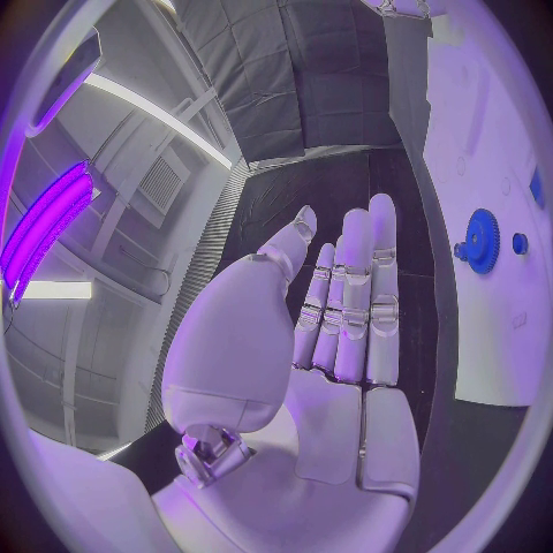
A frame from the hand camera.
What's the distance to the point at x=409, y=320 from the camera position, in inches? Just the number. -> 21.3
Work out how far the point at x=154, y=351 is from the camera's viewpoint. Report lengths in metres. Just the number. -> 1.200
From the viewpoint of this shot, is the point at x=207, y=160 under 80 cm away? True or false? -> False.
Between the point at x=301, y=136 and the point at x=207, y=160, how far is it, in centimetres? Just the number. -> 150.2
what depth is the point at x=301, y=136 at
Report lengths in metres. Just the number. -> 0.954
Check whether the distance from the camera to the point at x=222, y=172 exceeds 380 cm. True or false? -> False.
